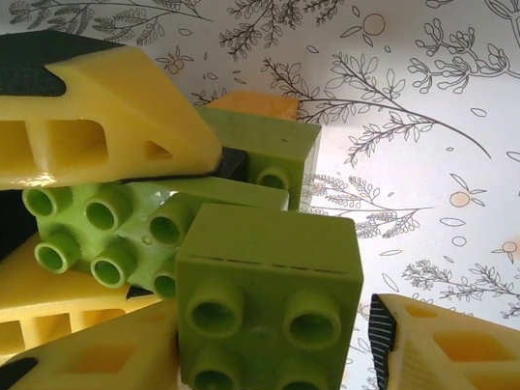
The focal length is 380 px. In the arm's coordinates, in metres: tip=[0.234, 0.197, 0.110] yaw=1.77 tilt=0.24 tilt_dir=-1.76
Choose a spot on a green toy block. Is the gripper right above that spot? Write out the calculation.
Green toy block: pixel (271, 280)
Spot straight below the gripper: (287, 313)
Error right in the picture ≈ 0.002 m
Error up in the picture ≈ 0.026 m
Picture right, in the arm's axes = (cos(yaw), sin(yaw)) = (cos(1.77), sin(1.77)) = (-0.198, 0.980)
Picture up, in the arm's axes = (-sin(yaw), cos(yaw)) = (-0.980, -0.198)
Move = error right · picture right + error up · picture up = 0.002 · (-0.198, 0.980) + 0.026 · (-0.980, -0.198) = (-0.026, -0.003) m
New position = tip + move = (0.234, 0.197) + (-0.026, -0.003) = (0.208, 0.194) m
Length of the move = √((-0.026)² + (-0.003)²) = 0.026 m
Lined up (within 0.02 m)? 0.026 ≥ 0.02, so no
